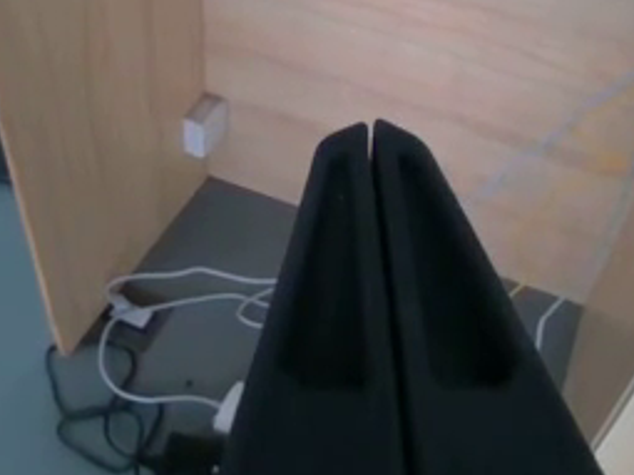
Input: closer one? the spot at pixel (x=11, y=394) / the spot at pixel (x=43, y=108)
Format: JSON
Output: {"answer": "spot at pixel (x=43, y=108)"}
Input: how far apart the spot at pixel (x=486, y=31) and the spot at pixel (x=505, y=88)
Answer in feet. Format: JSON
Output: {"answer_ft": 0.3}
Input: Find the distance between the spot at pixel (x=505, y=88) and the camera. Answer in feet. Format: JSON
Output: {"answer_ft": 4.0}
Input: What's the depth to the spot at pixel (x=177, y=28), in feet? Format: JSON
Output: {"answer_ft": 4.2}
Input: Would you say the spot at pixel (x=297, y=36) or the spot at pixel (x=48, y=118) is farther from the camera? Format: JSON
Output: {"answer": "spot at pixel (x=297, y=36)"}
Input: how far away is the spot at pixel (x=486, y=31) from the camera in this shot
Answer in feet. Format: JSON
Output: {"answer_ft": 3.8}
